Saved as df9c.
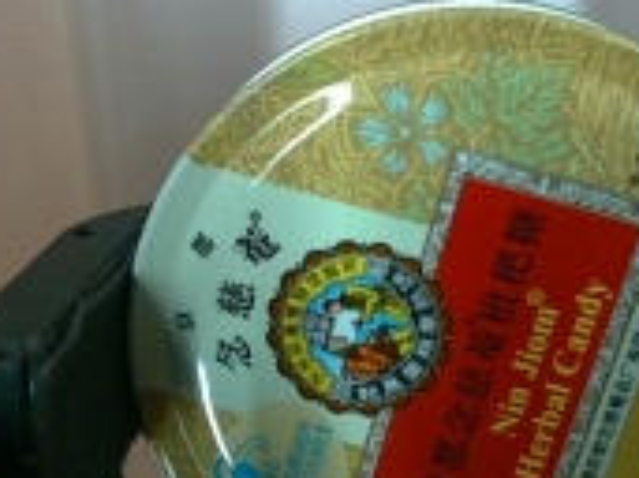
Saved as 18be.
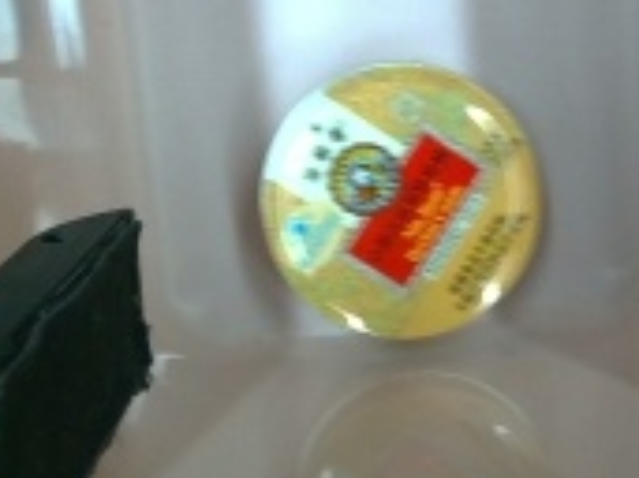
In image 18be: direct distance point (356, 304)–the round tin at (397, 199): 2.8 centimeters
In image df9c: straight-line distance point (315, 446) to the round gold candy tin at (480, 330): 1.9 centimeters
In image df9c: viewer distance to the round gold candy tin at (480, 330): 7.1 centimeters
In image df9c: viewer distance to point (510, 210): 6.8 centimeters
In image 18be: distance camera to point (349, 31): 21.9 centimeters
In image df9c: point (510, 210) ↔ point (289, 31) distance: 9.0 centimeters
